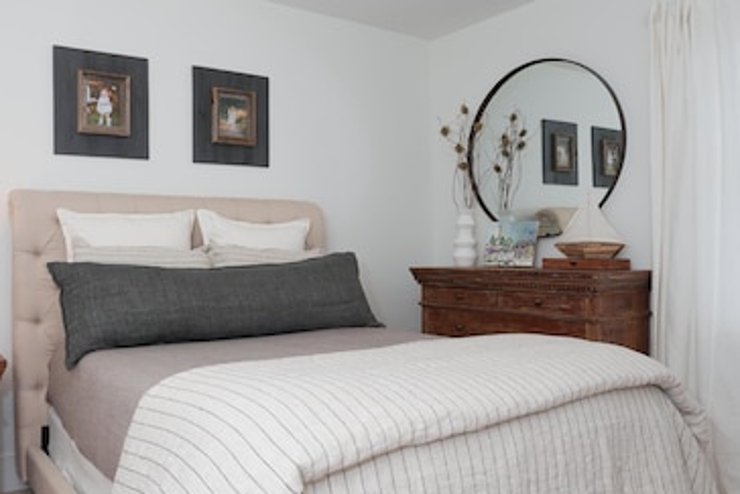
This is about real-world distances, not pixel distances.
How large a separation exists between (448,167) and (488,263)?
2.55ft

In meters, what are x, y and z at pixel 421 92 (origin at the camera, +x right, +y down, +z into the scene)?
(0.33, -1.02, 4.30)

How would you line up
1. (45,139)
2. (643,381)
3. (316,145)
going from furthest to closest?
1. (316,145)
2. (45,139)
3. (643,381)

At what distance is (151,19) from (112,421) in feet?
7.22

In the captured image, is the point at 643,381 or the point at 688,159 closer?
the point at 643,381

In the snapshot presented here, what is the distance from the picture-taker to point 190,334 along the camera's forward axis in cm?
232

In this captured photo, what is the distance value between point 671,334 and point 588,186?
86cm

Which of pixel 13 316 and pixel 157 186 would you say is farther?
pixel 157 186

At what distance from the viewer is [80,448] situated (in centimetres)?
196

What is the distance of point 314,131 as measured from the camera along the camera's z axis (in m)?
3.73

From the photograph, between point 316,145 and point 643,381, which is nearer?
point 643,381

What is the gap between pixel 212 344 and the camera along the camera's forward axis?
7.52 feet

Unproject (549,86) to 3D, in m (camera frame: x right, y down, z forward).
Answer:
(0.96, -0.88, 3.64)

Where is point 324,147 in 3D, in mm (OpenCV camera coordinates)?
(-285, -593, 3786)

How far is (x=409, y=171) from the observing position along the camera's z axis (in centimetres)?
421

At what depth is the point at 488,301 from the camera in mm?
3299

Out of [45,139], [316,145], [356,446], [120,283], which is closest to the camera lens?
[356,446]

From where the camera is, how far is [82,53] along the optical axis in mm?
2862

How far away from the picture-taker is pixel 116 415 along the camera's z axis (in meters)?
1.66

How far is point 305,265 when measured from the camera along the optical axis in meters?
2.81

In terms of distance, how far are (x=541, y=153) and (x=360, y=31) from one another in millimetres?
1320

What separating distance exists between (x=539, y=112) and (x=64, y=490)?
3011 millimetres

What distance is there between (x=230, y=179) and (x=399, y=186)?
1.22 metres
